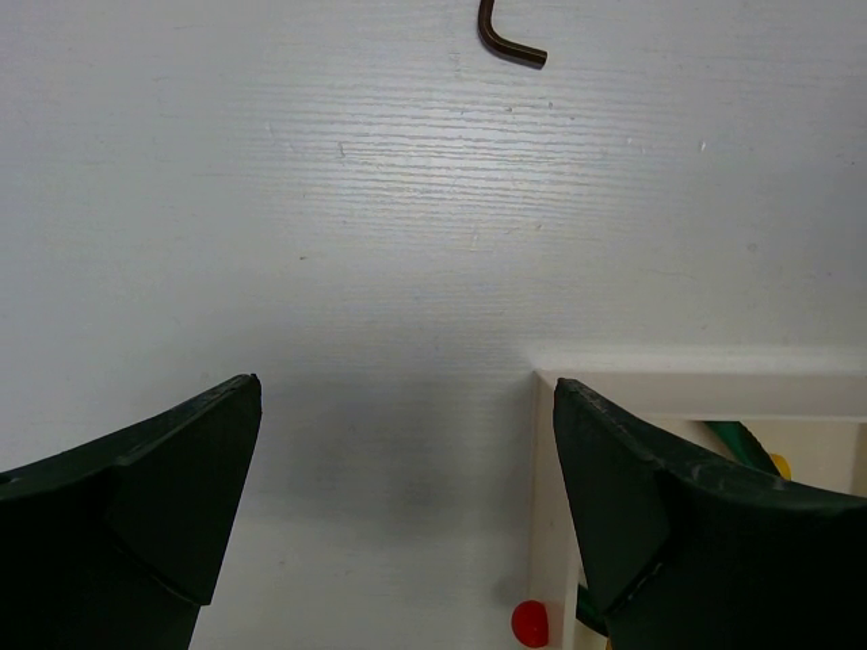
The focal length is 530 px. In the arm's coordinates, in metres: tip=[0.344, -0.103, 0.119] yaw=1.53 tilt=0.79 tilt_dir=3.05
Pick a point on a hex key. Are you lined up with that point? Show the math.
Hex key: at (519, 53)
Spot straight below the gripper: (402, 342)
Offset right in the picture ≈ 0.053 m
Offset up in the picture ≈ 0.131 m
Picture right, in the arm's axes = (cos(yaw), sin(yaw)) = (cos(1.53), sin(1.53)) = (0.041, 0.999)
Picture up, in the arm's axes = (-sin(yaw), cos(yaw)) = (-0.999, 0.041)
Move = offset right × picture right + offset up × picture up = 0.053 × (0.041, 0.999) + 0.131 × (-0.999, 0.041) = (-0.129, 0.058) m
Goal = tip + move = (0.344, -0.103) + (-0.129, 0.058) = (0.215, -0.045) m
Distance to move = √((-0.129)² + 0.058²) = 0.141 m
Lined up (within 0.02 m)? 0.141 ≥ 0.02, so no
